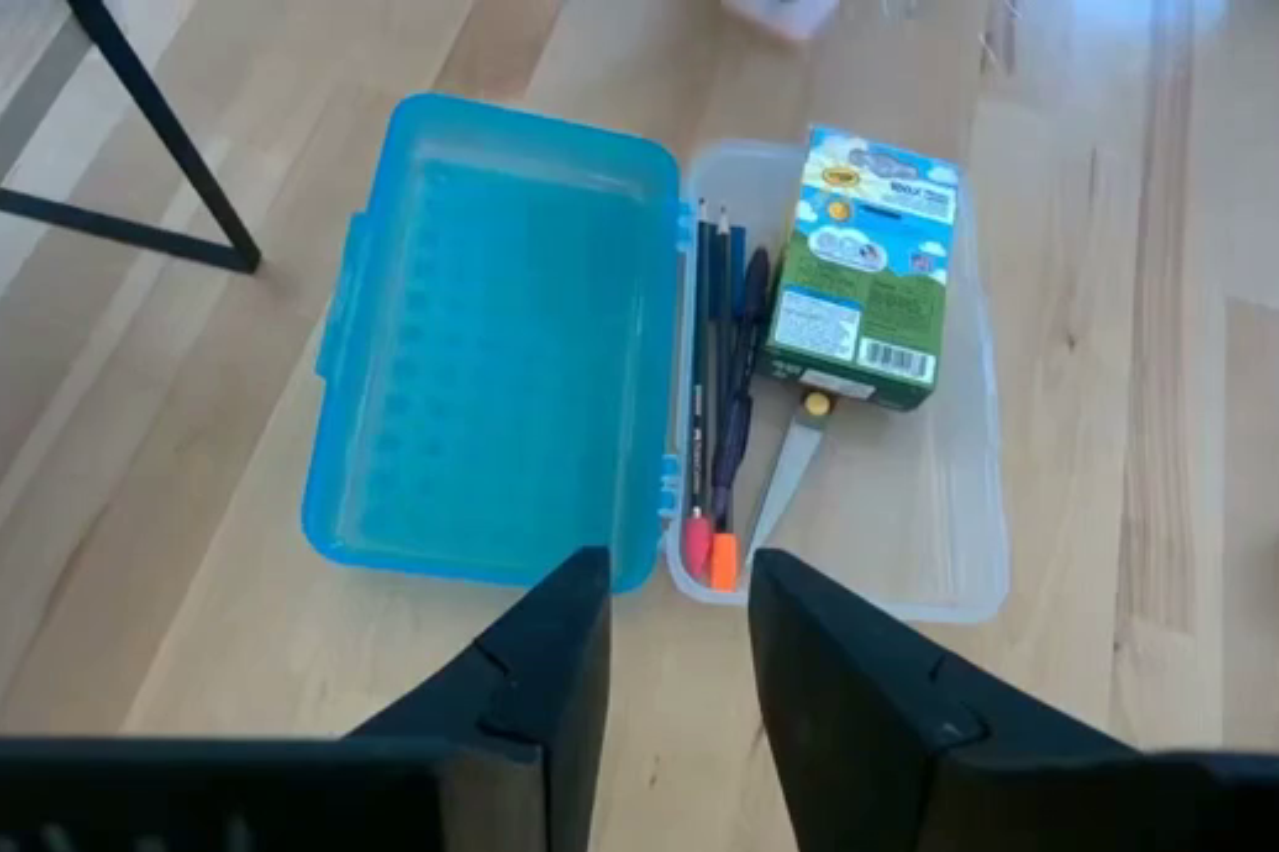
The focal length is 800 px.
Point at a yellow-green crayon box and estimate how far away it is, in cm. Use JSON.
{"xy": [862, 280], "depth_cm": 34.4}
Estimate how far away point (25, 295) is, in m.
0.364
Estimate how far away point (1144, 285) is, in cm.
40.3
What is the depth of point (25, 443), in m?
0.340
